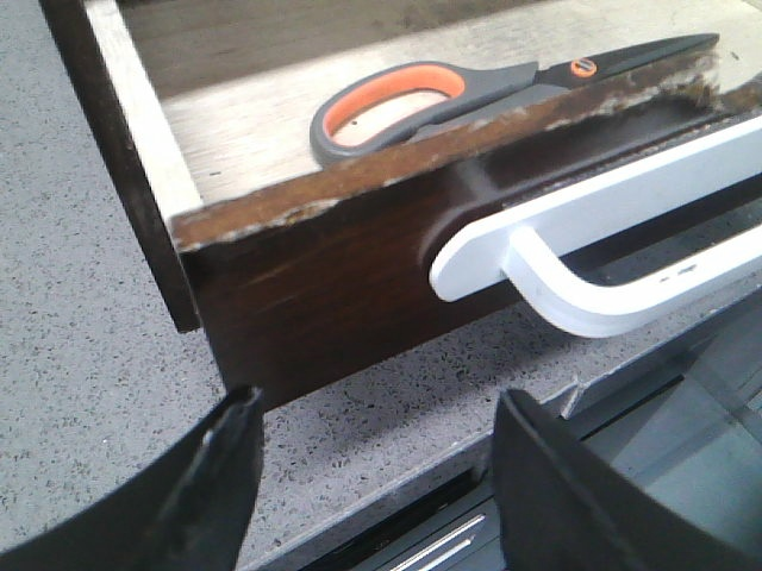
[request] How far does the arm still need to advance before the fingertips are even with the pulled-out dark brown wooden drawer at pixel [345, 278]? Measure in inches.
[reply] 1.1
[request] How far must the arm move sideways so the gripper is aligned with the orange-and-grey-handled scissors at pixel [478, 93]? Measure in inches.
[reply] 1.8 to the right
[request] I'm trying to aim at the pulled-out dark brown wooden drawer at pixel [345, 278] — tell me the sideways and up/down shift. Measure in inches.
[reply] 0.3 to the left and 0.8 up
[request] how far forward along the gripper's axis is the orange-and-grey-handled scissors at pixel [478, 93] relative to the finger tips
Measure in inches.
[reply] 6.9
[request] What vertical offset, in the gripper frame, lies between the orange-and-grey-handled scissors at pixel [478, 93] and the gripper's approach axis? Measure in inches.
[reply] 2.0 up
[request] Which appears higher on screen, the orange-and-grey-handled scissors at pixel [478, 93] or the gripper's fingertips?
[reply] the orange-and-grey-handled scissors at pixel [478, 93]
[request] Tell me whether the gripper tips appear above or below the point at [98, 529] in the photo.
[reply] above
